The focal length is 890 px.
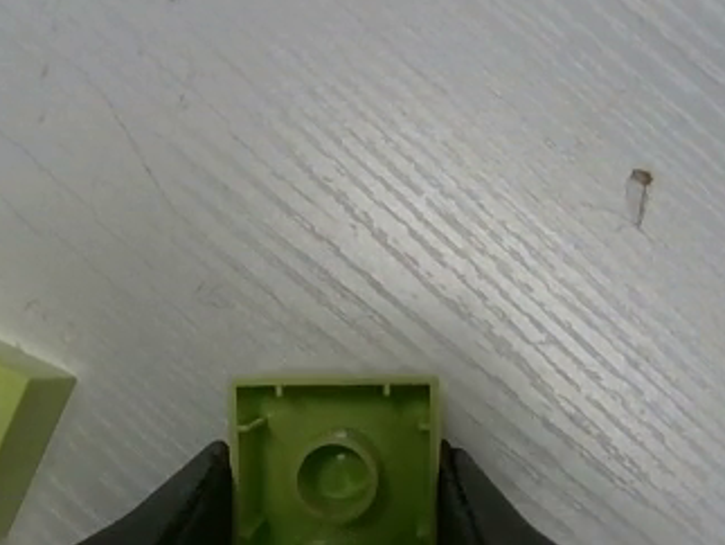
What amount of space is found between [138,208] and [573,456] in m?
0.087

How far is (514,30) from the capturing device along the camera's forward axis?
0.157 meters

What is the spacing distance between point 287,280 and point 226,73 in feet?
0.125

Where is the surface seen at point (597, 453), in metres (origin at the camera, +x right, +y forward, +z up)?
(0.040, 0.148, -0.031)

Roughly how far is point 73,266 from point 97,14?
0.045 m

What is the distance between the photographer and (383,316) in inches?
6.03

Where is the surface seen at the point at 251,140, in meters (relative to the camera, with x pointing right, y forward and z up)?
(-0.019, 0.158, 0.023)

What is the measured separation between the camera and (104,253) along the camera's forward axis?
158mm

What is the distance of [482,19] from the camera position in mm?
158

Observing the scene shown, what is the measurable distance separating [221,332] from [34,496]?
4.5 cm

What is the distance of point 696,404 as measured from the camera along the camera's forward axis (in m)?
0.148

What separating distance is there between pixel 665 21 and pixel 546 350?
0.198 feet

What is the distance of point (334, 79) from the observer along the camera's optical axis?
15.8 cm

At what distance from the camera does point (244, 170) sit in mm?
158

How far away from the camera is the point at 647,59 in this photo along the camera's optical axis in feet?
0.509

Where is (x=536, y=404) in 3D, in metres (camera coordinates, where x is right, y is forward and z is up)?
(0.030, 0.150, -0.023)

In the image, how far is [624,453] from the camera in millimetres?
148

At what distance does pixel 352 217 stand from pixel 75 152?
0.051m
